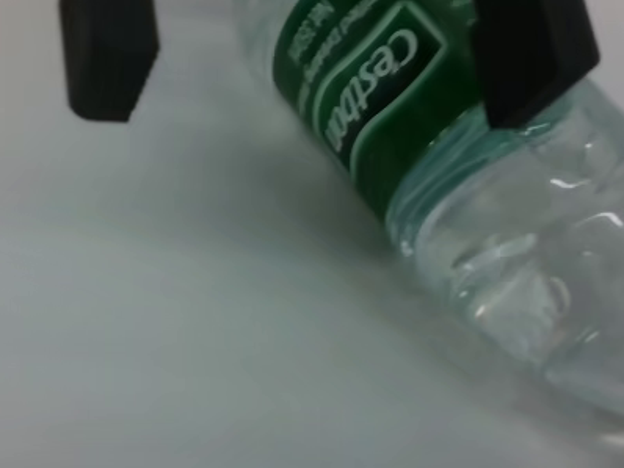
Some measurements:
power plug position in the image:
no power plug in this image
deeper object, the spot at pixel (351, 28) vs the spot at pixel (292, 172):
the spot at pixel (292, 172)
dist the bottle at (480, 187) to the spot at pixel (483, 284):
21 mm
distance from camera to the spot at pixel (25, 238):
238 mm
